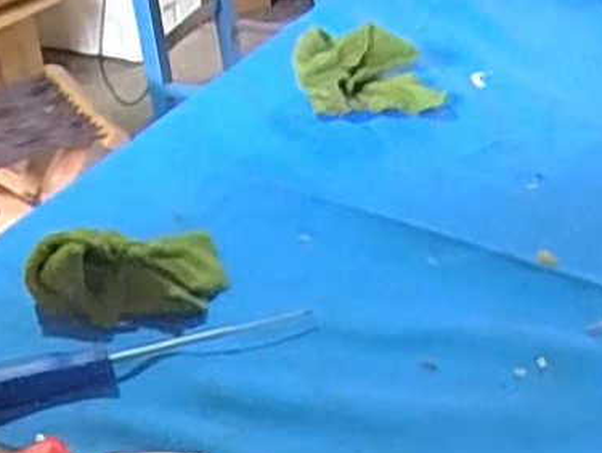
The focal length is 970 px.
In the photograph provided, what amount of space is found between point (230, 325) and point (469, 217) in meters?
0.167

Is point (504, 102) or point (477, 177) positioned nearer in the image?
point (477, 177)

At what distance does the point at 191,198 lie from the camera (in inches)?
24.65

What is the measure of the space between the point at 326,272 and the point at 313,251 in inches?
0.92

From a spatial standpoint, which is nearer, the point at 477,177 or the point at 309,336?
the point at 309,336

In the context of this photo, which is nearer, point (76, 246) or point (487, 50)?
point (76, 246)

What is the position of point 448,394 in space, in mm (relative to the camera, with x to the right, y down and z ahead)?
(70, 80, 461)

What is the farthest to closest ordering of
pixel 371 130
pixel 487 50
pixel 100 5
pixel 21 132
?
pixel 100 5 → pixel 21 132 → pixel 487 50 → pixel 371 130

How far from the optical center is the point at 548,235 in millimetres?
565

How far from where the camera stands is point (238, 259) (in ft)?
1.868

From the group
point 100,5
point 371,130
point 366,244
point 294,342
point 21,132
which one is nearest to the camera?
point 294,342

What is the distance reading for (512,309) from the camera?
0.507m

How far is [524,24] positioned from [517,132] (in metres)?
0.230

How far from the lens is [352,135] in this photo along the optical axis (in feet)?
2.275

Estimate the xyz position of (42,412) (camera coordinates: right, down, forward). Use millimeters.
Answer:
(-123, 89, 474)

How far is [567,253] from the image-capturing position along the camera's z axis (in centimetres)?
54.9

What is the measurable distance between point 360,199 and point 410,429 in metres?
0.213

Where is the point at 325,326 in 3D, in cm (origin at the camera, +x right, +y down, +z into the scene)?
(1.3, 5.3, 51.1)

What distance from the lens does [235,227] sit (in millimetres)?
600

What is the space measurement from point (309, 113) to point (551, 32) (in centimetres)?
26.0

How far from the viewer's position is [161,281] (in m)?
0.526

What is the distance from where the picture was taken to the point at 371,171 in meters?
0.659

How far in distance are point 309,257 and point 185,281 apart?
0.075m
